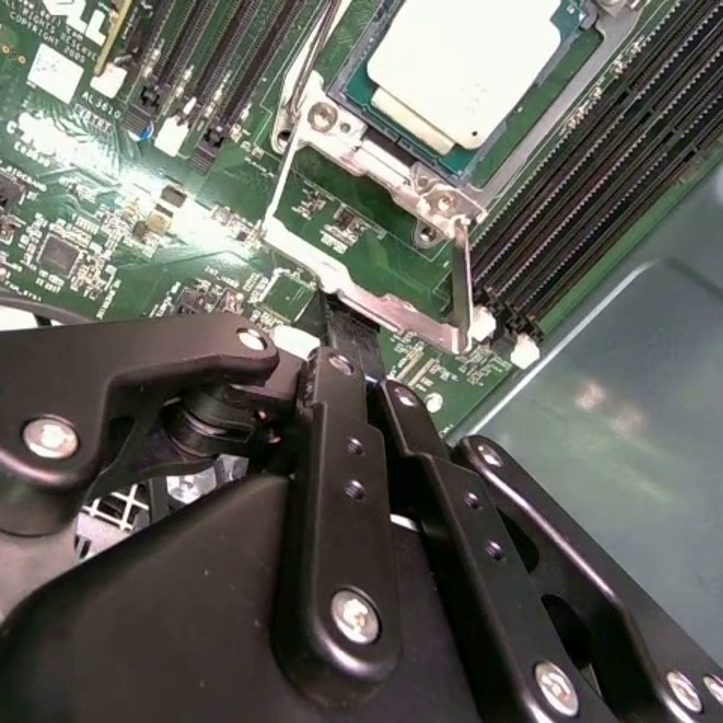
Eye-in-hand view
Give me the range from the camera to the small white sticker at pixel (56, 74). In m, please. Roughly 0.173 metres from the viewpoint.
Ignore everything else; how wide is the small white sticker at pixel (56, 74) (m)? It's about 0.014 metres across.
